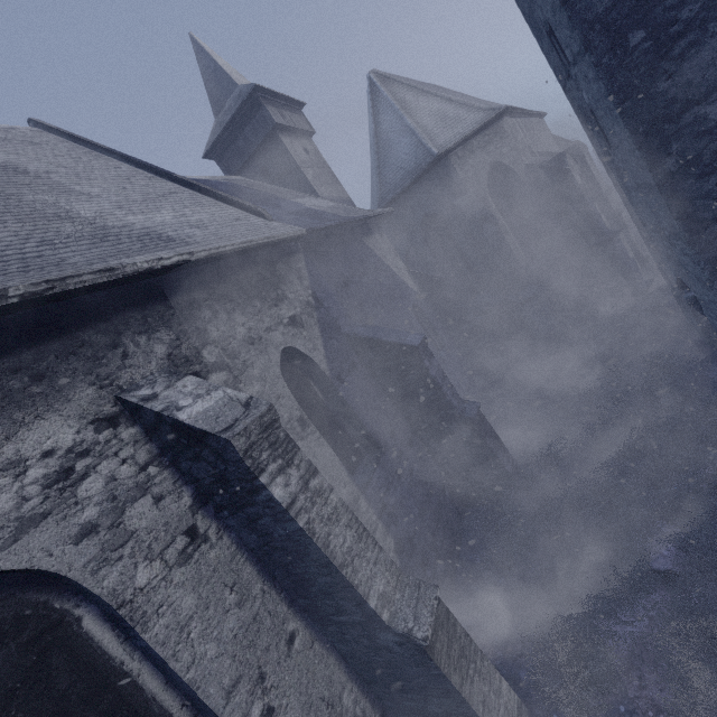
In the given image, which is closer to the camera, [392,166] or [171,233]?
[171,233]

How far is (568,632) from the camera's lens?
4703 mm

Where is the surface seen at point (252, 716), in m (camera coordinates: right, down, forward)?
(-1.04, 3.52, 3.53)

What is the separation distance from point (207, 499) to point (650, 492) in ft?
21.4

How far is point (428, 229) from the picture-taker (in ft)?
43.8

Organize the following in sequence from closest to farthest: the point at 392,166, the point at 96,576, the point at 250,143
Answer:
the point at 96,576, the point at 392,166, the point at 250,143

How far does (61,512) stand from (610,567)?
654cm

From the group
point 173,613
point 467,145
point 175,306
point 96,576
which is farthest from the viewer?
point 467,145

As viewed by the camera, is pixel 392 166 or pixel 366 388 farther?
pixel 392 166

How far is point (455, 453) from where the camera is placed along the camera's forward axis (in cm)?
774

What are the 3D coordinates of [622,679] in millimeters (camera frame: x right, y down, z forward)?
(3090, 3760, 4199)

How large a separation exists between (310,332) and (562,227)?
10656 millimetres

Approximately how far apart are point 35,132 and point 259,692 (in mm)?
12169

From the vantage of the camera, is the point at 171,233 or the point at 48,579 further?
the point at 171,233

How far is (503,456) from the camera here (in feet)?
24.8

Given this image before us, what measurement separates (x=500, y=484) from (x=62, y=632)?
7.19 metres

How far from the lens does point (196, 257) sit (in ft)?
16.2

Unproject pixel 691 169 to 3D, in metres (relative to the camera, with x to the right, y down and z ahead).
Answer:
(5.01, -2.84, 5.39)

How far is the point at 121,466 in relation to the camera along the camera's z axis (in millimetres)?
3615

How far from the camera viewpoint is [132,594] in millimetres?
3256

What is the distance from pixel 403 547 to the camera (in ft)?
20.2

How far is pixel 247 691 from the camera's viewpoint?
358cm

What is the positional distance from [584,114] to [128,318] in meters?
9.33
